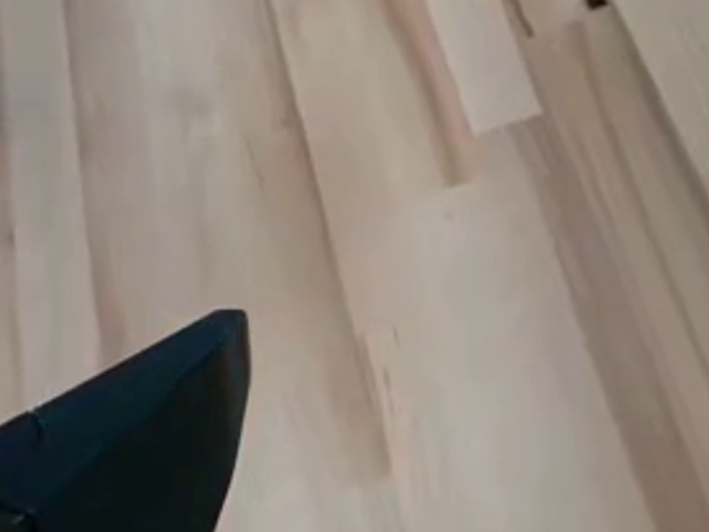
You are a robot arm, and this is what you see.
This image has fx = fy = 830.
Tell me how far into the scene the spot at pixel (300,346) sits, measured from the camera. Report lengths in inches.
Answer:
17.6 inches
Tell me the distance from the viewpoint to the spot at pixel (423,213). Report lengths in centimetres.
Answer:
45.7 centimetres
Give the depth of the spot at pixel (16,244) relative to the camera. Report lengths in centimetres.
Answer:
51.2 centimetres
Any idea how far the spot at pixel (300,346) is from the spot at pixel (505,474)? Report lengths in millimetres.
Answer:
124 millimetres
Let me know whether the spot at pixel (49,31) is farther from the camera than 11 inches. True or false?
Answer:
true
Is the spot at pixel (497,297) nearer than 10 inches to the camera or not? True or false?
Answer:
false
